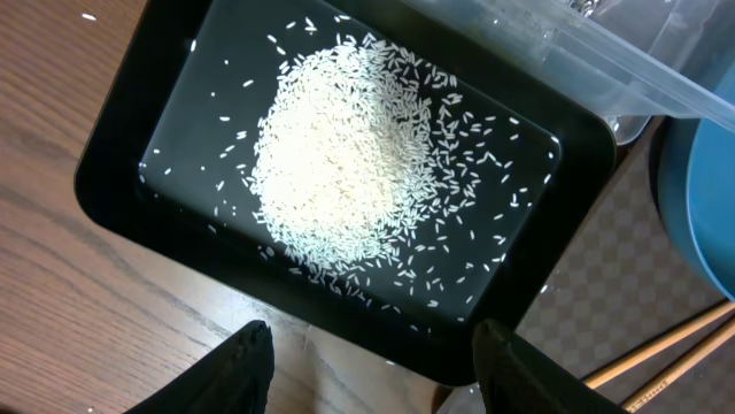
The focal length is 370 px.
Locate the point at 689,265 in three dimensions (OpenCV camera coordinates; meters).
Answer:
(0.238, 0.043, 0.275)

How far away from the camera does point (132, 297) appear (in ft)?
0.857

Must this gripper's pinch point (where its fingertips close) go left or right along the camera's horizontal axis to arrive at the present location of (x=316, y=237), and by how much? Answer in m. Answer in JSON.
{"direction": "left", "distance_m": 0.036}

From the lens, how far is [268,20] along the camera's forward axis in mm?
234

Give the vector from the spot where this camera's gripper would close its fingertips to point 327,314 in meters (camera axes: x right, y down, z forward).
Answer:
(-0.027, 0.036, 0.151)

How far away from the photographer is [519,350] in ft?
0.242

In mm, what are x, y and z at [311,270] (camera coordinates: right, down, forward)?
(-41, 44, 261)

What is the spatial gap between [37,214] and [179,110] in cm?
12.2

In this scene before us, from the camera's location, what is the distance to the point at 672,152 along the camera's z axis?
22.8cm

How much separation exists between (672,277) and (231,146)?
332 millimetres

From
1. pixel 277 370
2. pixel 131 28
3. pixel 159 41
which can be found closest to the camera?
pixel 159 41

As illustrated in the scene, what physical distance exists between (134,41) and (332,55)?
0.110 m

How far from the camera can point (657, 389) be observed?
0.291m

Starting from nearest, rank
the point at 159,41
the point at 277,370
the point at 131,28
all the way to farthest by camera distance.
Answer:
the point at 159,41, the point at 131,28, the point at 277,370

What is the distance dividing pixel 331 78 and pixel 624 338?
28.9 cm

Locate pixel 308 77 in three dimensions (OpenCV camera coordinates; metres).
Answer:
(-0.040, -0.084, 0.240)

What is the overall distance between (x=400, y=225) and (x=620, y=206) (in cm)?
16.0

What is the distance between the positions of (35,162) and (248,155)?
0.141 metres

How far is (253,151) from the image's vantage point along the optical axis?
0.805 ft

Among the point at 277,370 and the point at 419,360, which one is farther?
the point at 277,370

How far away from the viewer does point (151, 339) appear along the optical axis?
26.7cm

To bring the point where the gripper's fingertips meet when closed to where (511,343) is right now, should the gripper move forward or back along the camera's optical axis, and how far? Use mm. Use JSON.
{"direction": "back", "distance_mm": 18}

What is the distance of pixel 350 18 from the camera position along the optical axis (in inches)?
9.28

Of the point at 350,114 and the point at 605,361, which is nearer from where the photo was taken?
the point at 350,114

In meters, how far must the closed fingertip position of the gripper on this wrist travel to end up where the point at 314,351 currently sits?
0.199

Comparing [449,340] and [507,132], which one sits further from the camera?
[449,340]

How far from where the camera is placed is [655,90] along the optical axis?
162mm
